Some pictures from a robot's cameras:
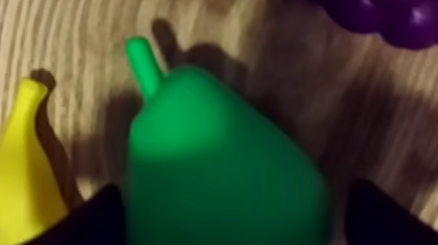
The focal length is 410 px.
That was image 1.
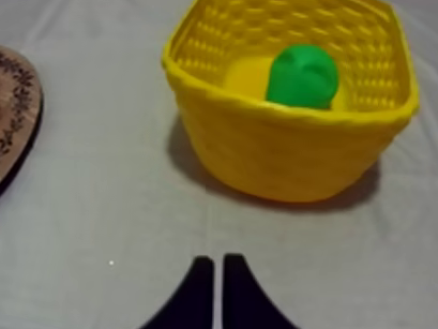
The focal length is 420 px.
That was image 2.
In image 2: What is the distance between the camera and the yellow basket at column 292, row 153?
26.5 centimeters
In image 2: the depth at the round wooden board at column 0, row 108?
36.8 centimeters
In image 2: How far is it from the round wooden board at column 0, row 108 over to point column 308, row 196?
30.0 centimeters
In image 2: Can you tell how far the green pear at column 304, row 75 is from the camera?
30.5 centimeters
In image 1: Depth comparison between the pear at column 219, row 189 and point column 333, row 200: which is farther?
Point column 333, row 200
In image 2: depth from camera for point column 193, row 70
33.3 centimeters
